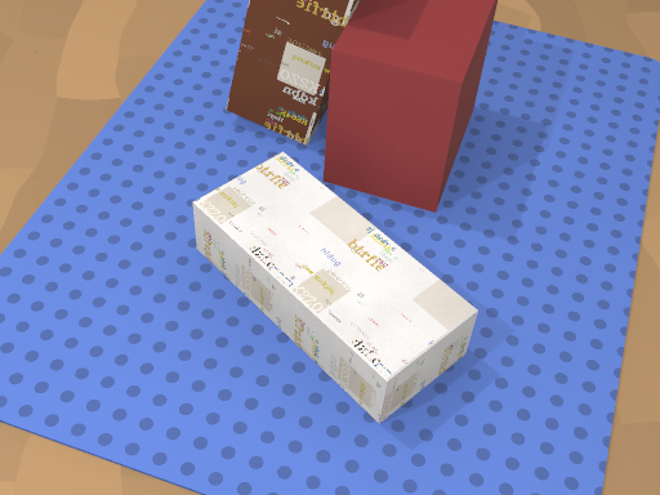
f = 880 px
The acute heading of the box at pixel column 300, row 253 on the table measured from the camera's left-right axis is 48 degrees.
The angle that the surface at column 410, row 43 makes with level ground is 0 degrees.
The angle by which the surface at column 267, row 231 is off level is 0 degrees.
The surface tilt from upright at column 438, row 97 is 0 degrees.
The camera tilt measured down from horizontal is 49 degrees.
